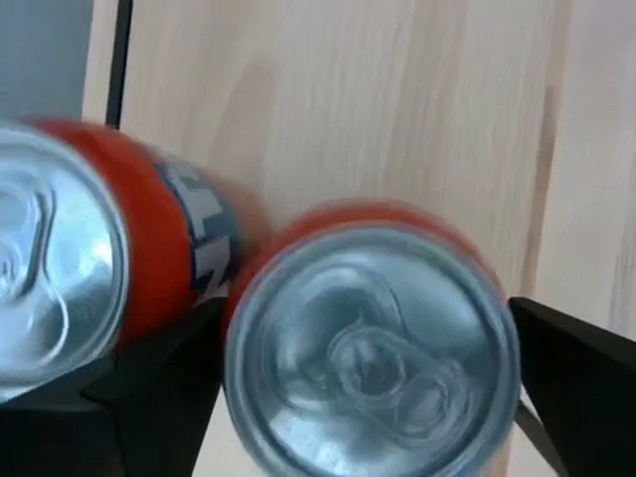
1. Find an upright orange can and give the pixel.
(369, 351)
2. How long would a straight line from the spot at (162, 318) to the spot at (604, 441) be, in millimeters? Roughly is fine.
Around 88 mm, point to point.
3. The spot at (20, 180) nearer to the lens than the spot at (538, 65)? Return a boolean.
True
